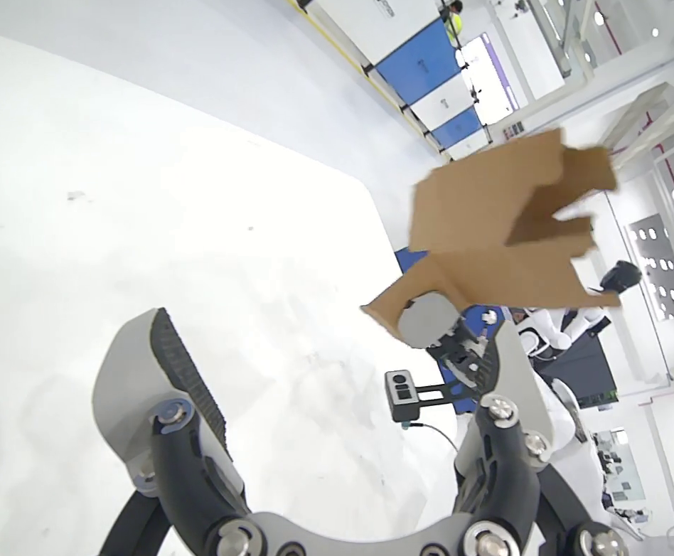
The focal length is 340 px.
Of the carton at pixel (502, 222) and the spot at pixel (323, 286), which one is farther from the camera?
(A) the spot at pixel (323, 286)
(B) the carton at pixel (502, 222)
A
Under 3 meters from the camera, the spot at pixel (666, 285)?
(A) Yes
(B) No
B
What's the z-distance of the spot at pixel (493, 95) from the camera?
(A) 11.71 meters
(B) 5.93 meters
(C) 1.52 meters
(D) 3.01 meters
B
Which has the larger distance to the camera, the spot at pixel (324, 133) or the spot at pixel (305, 207)?
(A) the spot at pixel (305, 207)
(B) the spot at pixel (324, 133)
B
So how far away from us is the spot at pixel (133, 200) in this picture?
(A) 1.21 meters
(B) 0.75 meters
(C) 0.47 meters
(D) 0.30 meters
D
Quick one: depth of the spot at pixel (382, 6)?
(A) 1.50 meters
(B) 2.35 meters
(C) 3.69 meters
C
